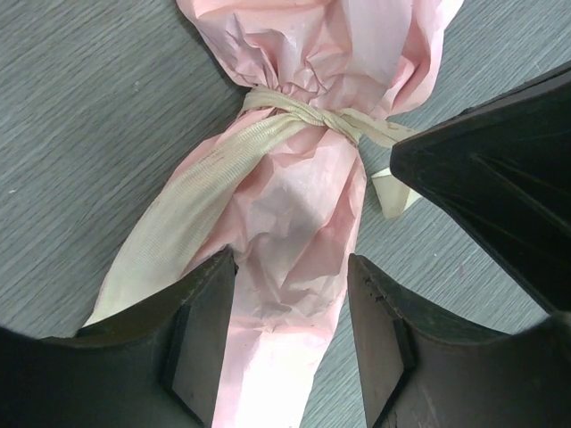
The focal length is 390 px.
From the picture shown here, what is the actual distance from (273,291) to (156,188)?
0.266 ft

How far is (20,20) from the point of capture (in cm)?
17.0

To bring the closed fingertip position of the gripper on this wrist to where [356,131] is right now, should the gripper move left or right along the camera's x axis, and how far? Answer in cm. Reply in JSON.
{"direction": "right", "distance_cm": 2.9}

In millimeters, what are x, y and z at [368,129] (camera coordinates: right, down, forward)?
(35, -35, 158)

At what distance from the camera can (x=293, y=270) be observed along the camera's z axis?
6.01 inches

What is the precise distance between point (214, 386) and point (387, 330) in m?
0.06

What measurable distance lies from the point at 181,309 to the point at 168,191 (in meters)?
0.06

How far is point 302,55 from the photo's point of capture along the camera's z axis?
151 millimetres

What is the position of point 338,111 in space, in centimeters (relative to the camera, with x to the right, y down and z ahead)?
(2.2, -4.2, 15.7)

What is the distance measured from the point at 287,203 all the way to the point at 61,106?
0.383ft

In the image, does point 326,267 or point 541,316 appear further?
point 541,316

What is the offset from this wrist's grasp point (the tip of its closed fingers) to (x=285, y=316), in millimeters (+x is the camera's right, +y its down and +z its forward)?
(-1, 24, 13)

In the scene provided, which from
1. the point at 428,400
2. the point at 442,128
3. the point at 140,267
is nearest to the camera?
the point at 428,400

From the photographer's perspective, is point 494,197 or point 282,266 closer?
point 494,197

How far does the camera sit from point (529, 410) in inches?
1.57

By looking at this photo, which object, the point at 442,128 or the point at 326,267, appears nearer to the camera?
the point at 442,128

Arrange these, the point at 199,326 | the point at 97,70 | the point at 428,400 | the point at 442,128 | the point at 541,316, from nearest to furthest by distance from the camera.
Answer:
the point at 428,400 → the point at 199,326 → the point at 442,128 → the point at 97,70 → the point at 541,316

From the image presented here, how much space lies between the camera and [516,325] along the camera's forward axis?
25.7cm

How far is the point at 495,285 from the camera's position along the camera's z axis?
250 mm

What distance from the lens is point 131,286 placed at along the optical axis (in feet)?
0.49

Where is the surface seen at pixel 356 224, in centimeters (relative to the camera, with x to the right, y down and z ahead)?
(3.1, 0.4, 16.6)

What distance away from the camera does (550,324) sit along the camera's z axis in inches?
1.45

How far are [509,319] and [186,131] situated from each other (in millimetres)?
239

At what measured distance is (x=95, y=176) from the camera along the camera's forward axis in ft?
0.60

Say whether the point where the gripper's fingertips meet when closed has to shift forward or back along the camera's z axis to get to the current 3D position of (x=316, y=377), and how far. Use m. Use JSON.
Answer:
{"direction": "forward", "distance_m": 0.070}

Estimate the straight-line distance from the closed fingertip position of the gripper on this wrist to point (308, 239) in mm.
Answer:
12

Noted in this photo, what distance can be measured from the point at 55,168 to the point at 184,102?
66mm
